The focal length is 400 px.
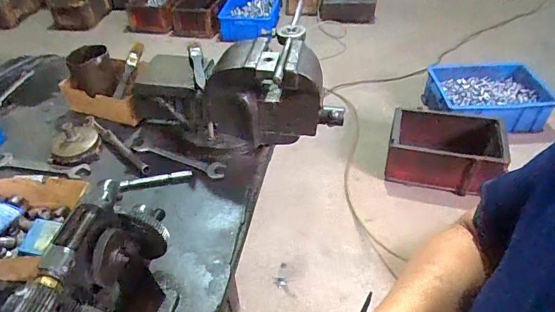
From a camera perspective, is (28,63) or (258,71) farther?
(28,63)

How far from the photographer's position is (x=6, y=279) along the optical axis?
46.5cm

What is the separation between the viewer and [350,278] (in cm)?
115.9

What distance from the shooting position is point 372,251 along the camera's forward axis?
1.222 meters

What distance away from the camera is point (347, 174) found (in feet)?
4.831

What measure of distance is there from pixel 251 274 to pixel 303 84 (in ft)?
2.447

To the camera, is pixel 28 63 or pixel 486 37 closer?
pixel 28 63

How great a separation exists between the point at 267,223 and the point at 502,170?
796mm

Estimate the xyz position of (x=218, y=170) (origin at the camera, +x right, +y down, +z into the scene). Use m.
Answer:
(-0.093, 0.022, 0.621)

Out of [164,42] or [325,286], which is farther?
[164,42]

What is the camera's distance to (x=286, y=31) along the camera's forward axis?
64.9 cm

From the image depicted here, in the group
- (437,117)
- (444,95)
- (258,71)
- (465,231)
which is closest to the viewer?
(465,231)

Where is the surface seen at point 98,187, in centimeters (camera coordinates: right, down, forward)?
(-15.8, 2.8, 34.1)

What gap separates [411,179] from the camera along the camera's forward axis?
4.699 ft

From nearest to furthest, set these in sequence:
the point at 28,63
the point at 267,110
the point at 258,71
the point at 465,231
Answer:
the point at 465,231, the point at 258,71, the point at 267,110, the point at 28,63

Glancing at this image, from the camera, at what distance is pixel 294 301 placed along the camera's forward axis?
109.6 cm

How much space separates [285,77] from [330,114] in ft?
0.397

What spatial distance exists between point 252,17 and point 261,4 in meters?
0.092

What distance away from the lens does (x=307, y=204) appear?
1314mm

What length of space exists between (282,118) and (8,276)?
1.406 ft

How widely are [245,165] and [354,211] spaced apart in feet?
2.524

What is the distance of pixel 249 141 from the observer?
65.1cm

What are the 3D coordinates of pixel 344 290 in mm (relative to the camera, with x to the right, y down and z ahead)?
(187, 381, 1127)
